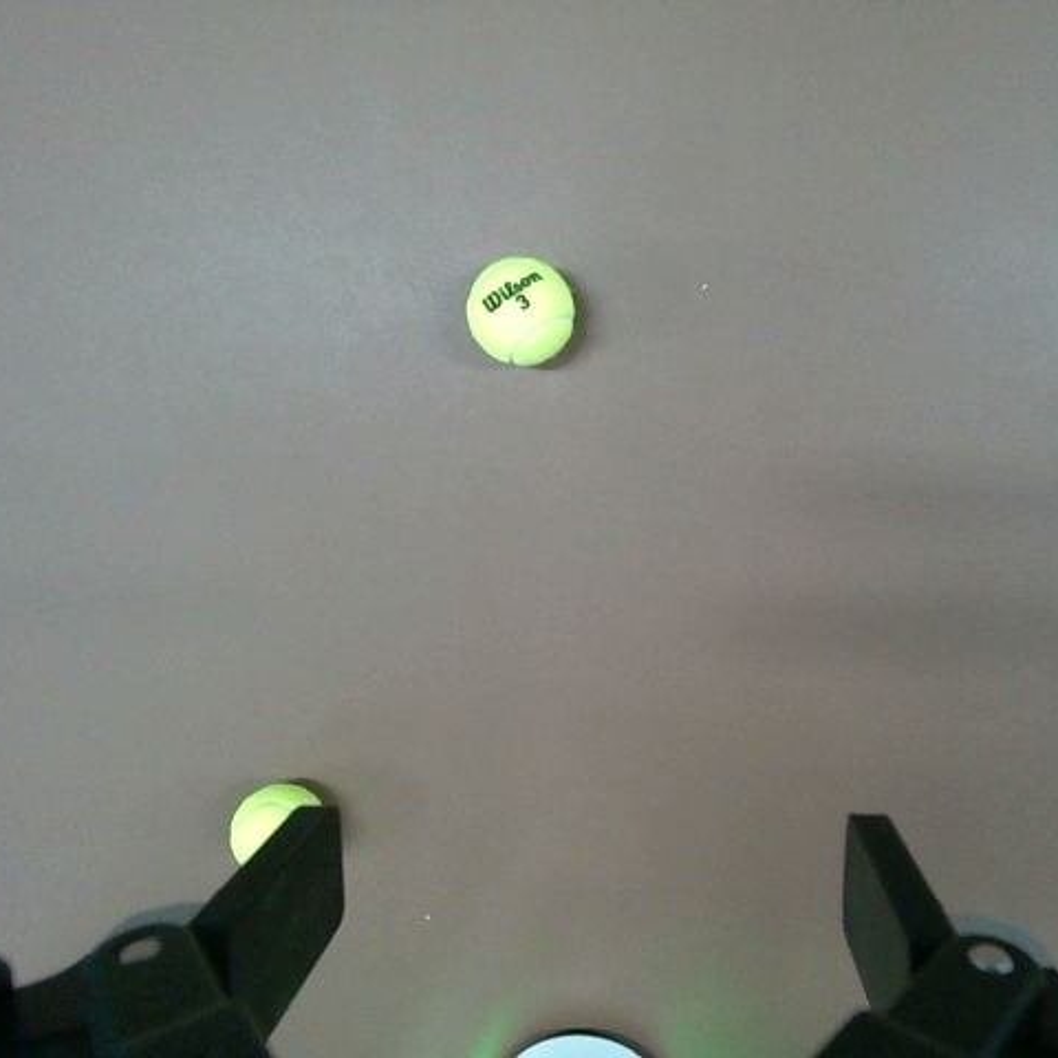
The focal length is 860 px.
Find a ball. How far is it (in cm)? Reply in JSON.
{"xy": [521, 311], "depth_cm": 53.1}
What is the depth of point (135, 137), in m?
0.568
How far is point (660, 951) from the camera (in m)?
0.679
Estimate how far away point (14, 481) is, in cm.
61.3
